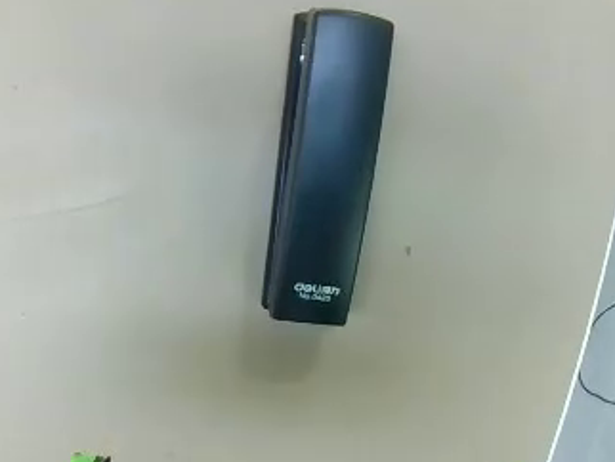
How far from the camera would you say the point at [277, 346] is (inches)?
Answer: About 11.1 inches
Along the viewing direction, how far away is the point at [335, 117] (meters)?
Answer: About 0.228 meters
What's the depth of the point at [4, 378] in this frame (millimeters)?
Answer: About 268 millimeters
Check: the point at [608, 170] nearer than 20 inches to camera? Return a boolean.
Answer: True
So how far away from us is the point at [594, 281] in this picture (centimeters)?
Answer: About 30.0 centimeters
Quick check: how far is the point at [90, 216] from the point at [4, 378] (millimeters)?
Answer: About 80 millimeters
